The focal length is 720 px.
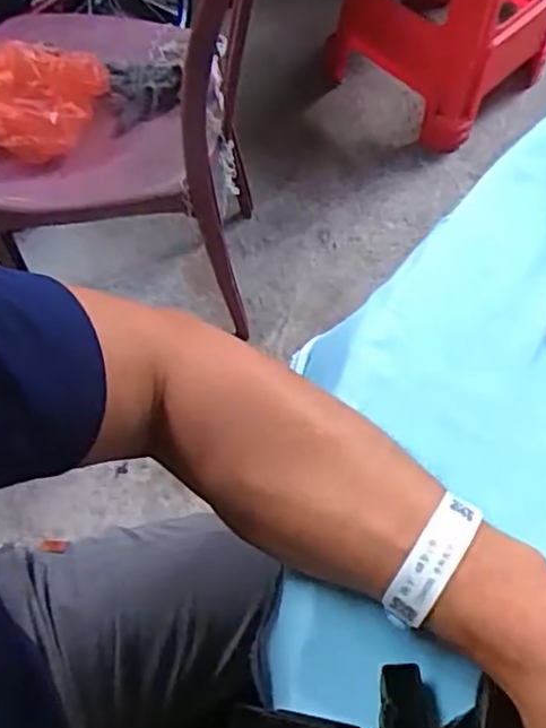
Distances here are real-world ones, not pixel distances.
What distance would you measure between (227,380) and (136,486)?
3.177 ft

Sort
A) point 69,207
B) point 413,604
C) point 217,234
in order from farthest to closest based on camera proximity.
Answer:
point 217,234 > point 69,207 > point 413,604

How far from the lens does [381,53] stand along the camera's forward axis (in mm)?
1666

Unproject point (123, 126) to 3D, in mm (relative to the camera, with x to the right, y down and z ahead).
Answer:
(-226, -360, 1098)

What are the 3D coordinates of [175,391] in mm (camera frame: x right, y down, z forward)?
(-49, 14, 360)

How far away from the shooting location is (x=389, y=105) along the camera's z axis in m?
1.746

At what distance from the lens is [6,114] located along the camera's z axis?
1028 millimetres

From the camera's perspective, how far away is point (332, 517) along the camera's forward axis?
339 mm

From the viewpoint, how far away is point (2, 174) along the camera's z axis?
1050 millimetres

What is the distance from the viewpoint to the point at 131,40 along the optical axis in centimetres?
115.6

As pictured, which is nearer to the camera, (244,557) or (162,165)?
(244,557)

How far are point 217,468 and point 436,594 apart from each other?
0.122m

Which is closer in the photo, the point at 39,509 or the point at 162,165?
the point at 162,165

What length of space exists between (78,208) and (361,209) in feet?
2.275

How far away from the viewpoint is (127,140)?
1081mm

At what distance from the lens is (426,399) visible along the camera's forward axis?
0.419m

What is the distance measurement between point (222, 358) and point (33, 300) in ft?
0.312

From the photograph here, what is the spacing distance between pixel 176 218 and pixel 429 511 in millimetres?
1128

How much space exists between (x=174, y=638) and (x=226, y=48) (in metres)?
0.920

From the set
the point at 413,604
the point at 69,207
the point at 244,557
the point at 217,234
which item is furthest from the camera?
the point at 217,234

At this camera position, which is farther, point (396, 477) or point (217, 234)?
point (217, 234)

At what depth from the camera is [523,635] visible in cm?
30.4

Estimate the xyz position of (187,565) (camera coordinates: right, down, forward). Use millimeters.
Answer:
(-77, 180, 639)
